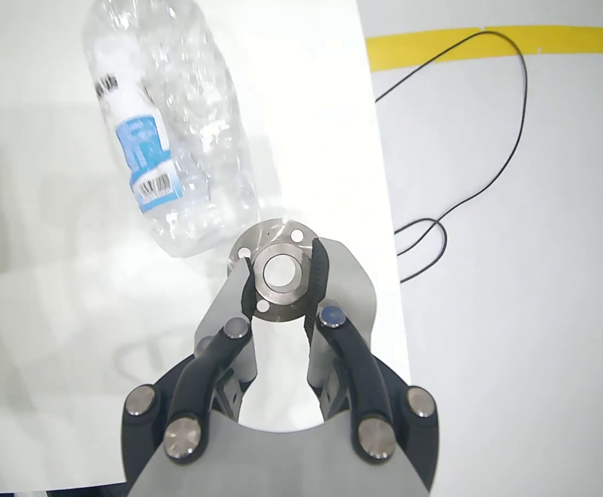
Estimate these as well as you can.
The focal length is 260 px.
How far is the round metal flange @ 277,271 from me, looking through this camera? 11.9 cm
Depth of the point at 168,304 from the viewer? 19.8 cm
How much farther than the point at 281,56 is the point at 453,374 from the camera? 67.8 cm
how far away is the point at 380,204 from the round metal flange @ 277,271 11.9 cm
